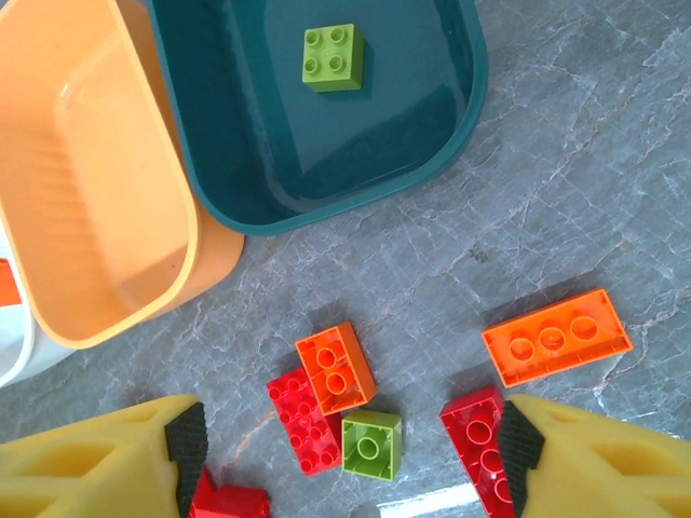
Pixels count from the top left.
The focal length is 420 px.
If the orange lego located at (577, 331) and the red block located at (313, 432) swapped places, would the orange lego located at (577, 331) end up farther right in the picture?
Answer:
no
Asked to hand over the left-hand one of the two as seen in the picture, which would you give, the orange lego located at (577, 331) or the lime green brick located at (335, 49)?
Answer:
the lime green brick
